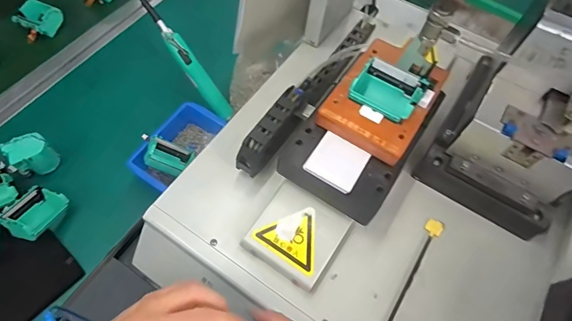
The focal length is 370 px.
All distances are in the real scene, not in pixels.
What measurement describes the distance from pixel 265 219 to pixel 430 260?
0.194m

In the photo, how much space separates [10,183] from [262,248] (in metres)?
0.385

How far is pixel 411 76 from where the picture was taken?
0.433 metres

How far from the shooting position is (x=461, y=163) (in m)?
0.443

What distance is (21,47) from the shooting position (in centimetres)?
67.5

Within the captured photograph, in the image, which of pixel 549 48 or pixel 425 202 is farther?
pixel 425 202

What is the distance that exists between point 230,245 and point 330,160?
5.85 inches

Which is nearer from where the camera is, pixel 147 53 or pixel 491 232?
pixel 491 232

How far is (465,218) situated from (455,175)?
0.184 feet

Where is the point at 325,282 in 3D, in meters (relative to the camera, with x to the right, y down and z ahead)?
(0.044, 0.136, 0.414)

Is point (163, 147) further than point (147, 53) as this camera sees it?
No

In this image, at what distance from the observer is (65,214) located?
1.735 feet

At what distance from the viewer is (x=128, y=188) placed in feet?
1.922

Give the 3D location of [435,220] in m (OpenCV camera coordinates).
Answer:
(0.178, 0.072, 0.459)

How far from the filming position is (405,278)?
0.421 m

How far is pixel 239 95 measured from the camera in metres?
0.634

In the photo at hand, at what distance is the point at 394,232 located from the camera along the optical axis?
447 millimetres

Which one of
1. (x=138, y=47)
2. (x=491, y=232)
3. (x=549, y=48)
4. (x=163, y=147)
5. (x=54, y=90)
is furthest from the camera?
(x=138, y=47)

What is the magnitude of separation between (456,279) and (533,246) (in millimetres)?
101

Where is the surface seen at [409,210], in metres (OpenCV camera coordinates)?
(0.149, 0.062, 0.463)

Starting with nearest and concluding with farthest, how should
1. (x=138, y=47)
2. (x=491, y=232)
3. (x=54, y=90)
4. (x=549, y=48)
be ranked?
1. (x=549, y=48)
2. (x=491, y=232)
3. (x=54, y=90)
4. (x=138, y=47)

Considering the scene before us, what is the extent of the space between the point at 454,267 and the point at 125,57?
0.648m

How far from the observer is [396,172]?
40.7 centimetres
